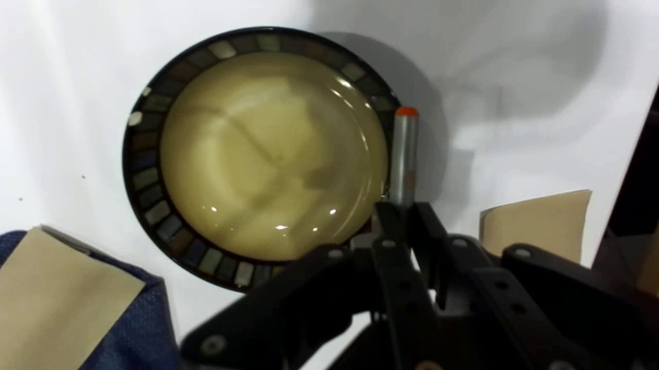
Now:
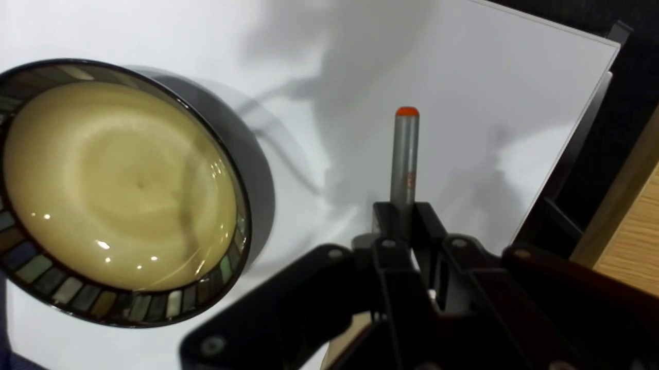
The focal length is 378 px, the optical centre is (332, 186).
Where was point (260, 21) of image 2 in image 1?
out of view
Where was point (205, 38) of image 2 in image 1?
out of view
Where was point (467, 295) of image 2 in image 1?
on the gripper
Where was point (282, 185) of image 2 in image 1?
hidden
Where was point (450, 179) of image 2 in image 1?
[578, 63]
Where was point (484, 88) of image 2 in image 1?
out of view
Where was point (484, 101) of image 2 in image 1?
out of view
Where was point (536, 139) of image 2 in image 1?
out of view
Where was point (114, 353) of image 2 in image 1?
hidden
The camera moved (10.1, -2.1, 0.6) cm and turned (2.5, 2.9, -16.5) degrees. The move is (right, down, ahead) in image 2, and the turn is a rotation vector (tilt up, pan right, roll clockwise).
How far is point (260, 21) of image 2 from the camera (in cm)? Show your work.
Match in image 1: out of view, so can't triangulate
Depth ≈ 25.7 cm
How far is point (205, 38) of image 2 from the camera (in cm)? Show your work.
Match in image 1: out of view, so can't triangulate
Depth ≈ 26.2 cm
